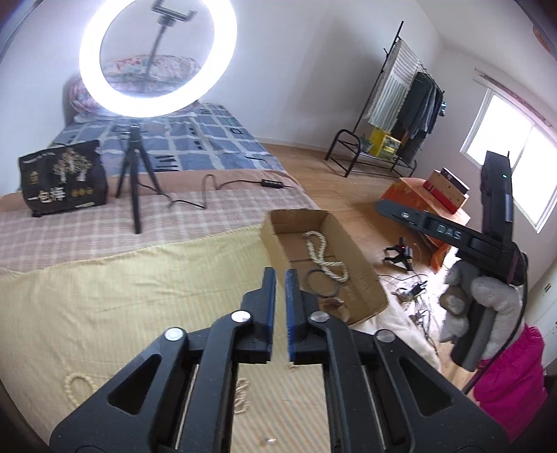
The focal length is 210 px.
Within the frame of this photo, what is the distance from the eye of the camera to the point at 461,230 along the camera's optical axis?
0.418 feet

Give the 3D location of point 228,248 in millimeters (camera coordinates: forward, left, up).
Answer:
(402, 99, -54)

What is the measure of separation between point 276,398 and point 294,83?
1.949 metres

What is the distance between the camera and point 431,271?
121.1 cm

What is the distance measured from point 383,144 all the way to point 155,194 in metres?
2.153

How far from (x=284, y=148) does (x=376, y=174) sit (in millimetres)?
1181

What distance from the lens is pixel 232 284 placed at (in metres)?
0.343

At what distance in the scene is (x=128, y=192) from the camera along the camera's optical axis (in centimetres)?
41.6

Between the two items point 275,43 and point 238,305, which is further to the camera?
point 275,43

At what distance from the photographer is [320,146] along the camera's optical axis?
2.193 m

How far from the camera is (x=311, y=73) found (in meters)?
1.546

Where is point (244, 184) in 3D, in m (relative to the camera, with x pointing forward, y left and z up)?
(0.596, 0.100, 0.101)

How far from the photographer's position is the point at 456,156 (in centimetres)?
220.9

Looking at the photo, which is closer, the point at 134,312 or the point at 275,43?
the point at 134,312

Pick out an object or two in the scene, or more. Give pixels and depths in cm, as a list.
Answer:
- striped bedspread [104,296]: 23.2 cm

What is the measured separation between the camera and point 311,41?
130.6 centimetres

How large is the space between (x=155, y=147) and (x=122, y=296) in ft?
1.907

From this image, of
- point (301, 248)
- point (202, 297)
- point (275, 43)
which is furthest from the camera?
point (275, 43)
